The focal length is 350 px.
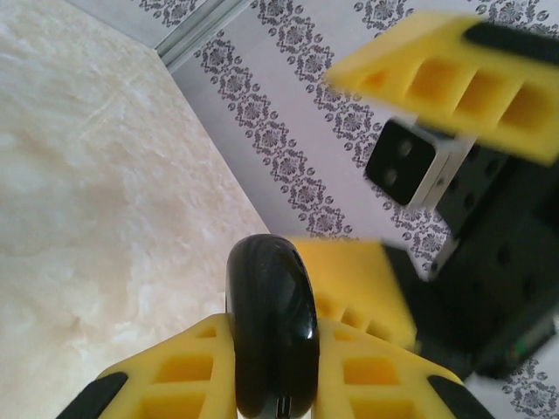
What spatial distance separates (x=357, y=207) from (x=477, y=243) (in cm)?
45.5

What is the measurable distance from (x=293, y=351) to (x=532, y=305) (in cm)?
8.3

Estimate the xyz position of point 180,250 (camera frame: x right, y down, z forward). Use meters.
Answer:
(-0.087, 0.036, 0.319)

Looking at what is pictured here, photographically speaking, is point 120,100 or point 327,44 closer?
point 120,100

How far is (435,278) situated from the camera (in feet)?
0.511

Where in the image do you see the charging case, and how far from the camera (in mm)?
[271, 305], 73 mm

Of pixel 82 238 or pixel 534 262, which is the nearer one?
pixel 534 262

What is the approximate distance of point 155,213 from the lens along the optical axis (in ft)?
1.040

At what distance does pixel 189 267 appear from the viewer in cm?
31.7

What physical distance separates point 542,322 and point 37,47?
401 millimetres

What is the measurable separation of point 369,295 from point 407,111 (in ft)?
0.236

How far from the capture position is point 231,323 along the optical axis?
0.080m

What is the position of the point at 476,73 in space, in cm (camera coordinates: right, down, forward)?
(5.1, -3.5, 8.6)

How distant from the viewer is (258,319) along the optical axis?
0.072 metres

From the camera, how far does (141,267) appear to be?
263 millimetres

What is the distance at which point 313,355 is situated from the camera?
7.2cm

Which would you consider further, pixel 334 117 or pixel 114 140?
pixel 334 117

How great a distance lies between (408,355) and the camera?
70 mm
